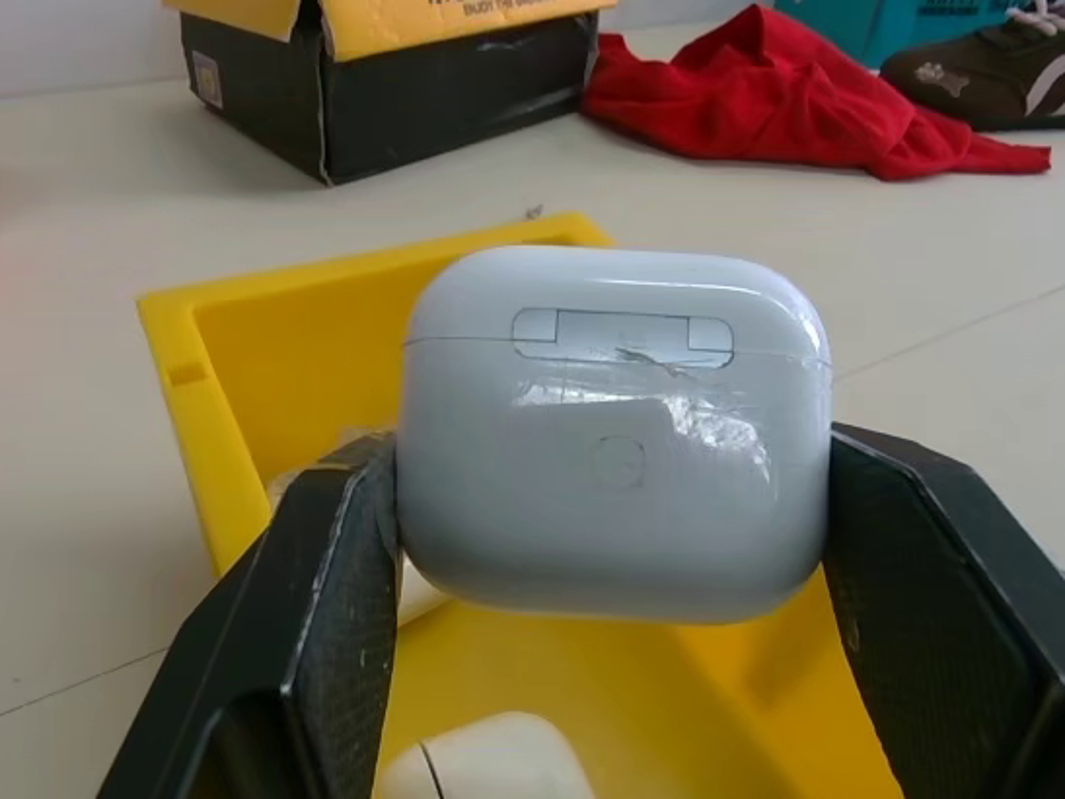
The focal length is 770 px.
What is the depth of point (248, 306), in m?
0.194
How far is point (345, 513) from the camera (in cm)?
7.5
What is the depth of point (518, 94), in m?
0.476
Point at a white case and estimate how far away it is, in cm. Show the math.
Location: (614, 431)
Edges: (402, 420), (828, 446)
Size in pixels = √((828 − 402)² + (446 − 420)²) = 427 px
Actual size ≈ 5.0 cm
Depth = focal length × actual size / size in pixels = 770 × 5.0 / 427 = 9.0 cm
